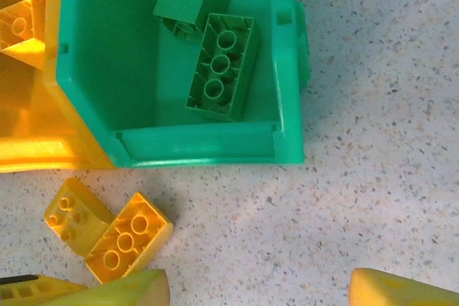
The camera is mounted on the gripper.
Q: If the gripper moves 6 cm in the direction it points, is it still short of the green container seen at (197, 141), or not? Reply YES or NO.
A: YES
Q: The gripper must shift which way to line up with the green container seen at (197, 141), left or right?
A: I'd say left.
